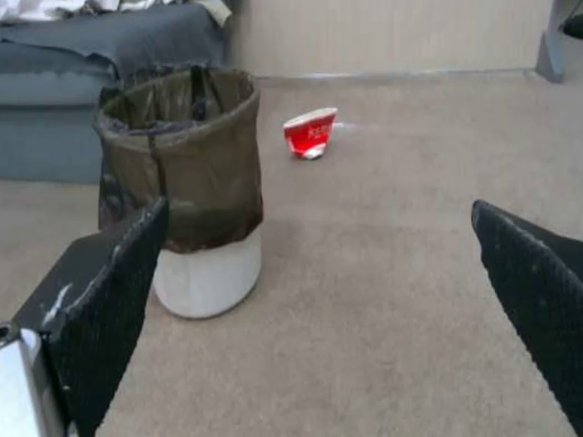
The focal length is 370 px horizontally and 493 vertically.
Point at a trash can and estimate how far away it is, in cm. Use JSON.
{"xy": [177, 129], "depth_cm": 44.9}
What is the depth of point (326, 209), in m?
0.780
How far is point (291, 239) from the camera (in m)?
0.710
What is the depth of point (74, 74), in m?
0.821
